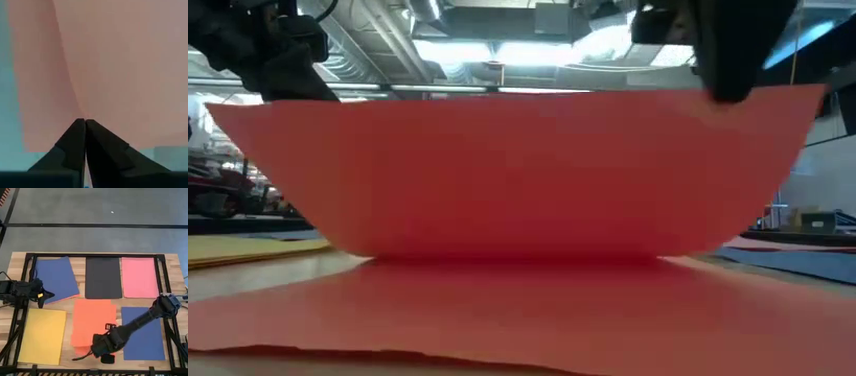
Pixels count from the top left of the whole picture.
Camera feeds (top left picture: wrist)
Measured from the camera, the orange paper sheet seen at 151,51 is 18.3 cm away.
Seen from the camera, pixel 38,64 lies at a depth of 17.9 cm.
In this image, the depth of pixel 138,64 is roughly 18.5 cm.
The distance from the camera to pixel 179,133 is 20.5 cm.
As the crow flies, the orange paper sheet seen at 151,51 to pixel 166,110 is 5.7 cm.
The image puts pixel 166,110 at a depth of 19.8 cm.
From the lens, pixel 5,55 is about 17.5 cm away.
